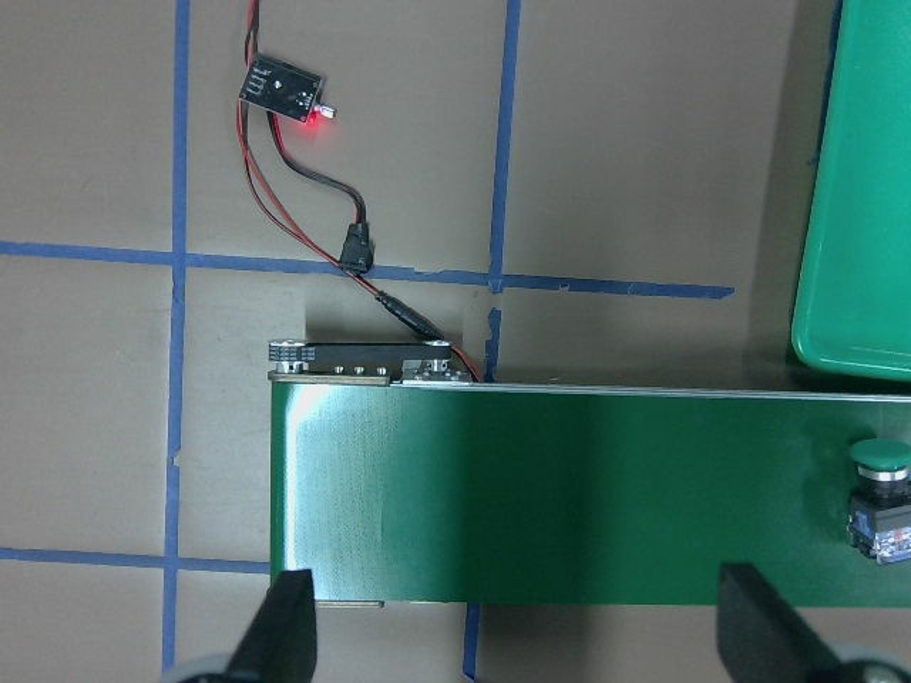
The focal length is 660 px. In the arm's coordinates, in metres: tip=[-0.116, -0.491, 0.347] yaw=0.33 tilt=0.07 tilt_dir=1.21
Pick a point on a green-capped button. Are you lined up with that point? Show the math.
Green-capped button: at (877, 454)
Going straight down, the gripper lands at: (464, 404)
Gap right in the image ≈ 0.275 m
Gap up in the image ≈ -0.040 m
Image right, in the arm's axes = (cos(yaw), sin(yaw)) = (cos(0.33), sin(0.33)) = (0.946, 0.324)
Image up, in the arm's axes = (-sin(yaw), cos(yaw)) = (-0.324, 0.946)
Move = gap right * image right + gap up * image up = 0.275 * (0.946, 0.324) + (-0.040) * (-0.324, 0.946) = (0.273, 0.051) m
Goal = tip + move = (-0.116, -0.491) + (0.273, 0.051) = (0.157, -0.440) m
Distance to move = sqrt(0.273^2 + 0.051^2) = 0.278 m
Lined up (within 0.02 m)? 0.278 >= 0.02, so no
